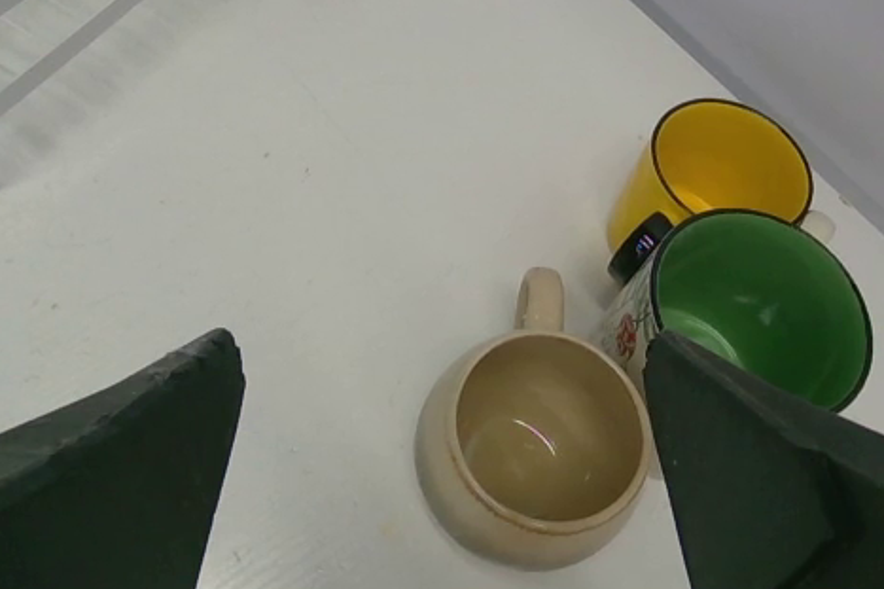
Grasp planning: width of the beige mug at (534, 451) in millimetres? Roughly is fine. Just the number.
92

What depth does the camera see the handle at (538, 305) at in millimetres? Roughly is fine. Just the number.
344

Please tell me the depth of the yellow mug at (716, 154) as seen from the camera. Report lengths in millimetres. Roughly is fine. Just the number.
430

